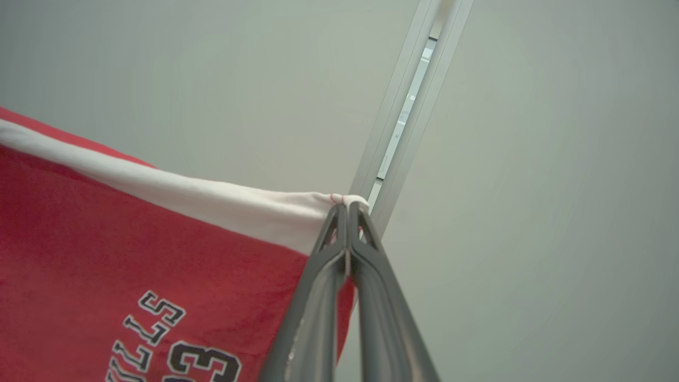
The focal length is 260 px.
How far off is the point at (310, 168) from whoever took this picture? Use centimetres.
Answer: 48.5 centimetres.
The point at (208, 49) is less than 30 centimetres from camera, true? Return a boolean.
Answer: False
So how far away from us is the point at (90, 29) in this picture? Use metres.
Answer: 0.527 metres.
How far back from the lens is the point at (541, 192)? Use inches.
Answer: 17.1 inches.
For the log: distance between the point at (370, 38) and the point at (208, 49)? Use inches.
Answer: 12.2 inches.
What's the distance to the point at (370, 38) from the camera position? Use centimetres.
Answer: 46.4 centimetres.
